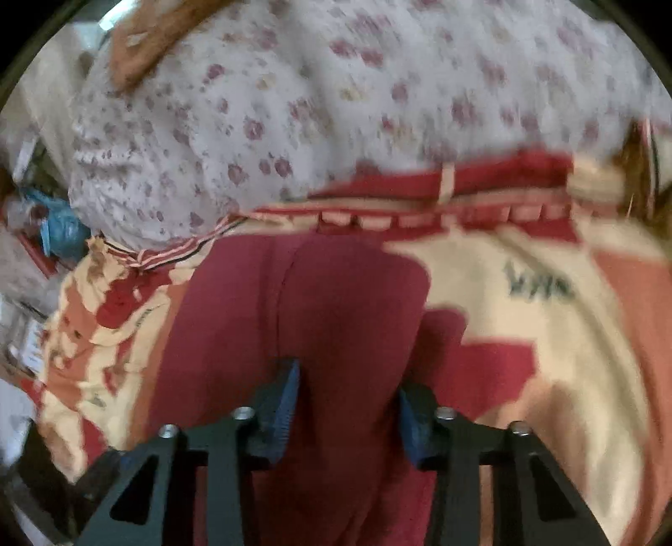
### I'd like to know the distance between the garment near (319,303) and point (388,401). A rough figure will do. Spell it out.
six centimetres

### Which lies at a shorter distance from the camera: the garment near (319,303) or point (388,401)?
point (388,401)

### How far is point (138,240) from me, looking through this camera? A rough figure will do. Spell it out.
forty centimetres

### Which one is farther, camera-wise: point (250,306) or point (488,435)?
point (250,306)

